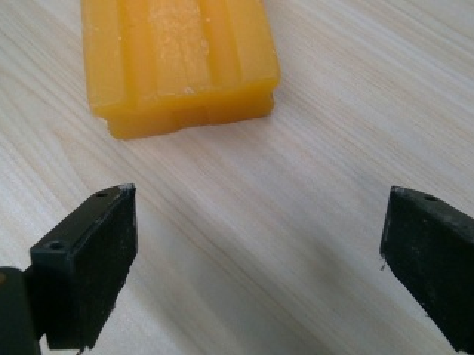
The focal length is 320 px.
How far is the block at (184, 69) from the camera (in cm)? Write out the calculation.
Real size: about 7.2 cm
Endpoints: (85, 69), (280, 69)
Size in the image = 280 - 85 = 195 px
Depth = focal length * real size / size in the image = 320 * 7.2 / 195 = 11.8 cm
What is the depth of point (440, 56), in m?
0.151
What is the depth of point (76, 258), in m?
0.062
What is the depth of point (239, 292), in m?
0.125
